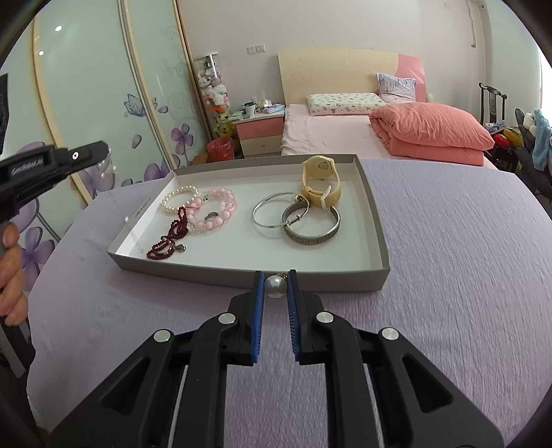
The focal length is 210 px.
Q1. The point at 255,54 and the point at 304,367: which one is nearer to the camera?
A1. The point at 304,367

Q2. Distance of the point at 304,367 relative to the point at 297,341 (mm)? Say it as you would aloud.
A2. Ninety-six millimetres

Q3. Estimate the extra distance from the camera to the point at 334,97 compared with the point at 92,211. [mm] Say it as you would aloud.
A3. One thousand one hundred forty-one millimetres

